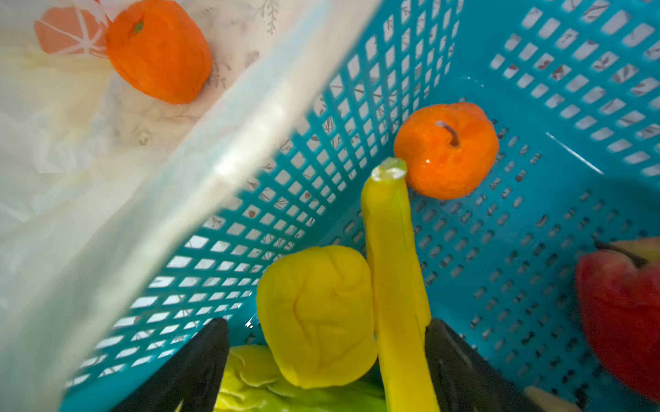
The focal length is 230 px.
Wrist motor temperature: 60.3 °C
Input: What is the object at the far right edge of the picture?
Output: It is a red, rounded fruit with a dark stem, partly cut off by the edge of the picture.
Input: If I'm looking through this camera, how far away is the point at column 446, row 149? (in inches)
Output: That's 5.0 inches.
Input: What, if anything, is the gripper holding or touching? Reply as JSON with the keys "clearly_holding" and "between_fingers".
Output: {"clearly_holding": null, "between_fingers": ["rounded yellow object", "long yellow object with a pale green tip"]}
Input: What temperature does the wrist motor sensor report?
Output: 60.3 °C
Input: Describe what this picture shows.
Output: Yellow, orange and red toy-like produce lies in a teal perforated plastic basket, with a pale plastic bag and another orange fruit to the left and dark gripper tips at the bottom.
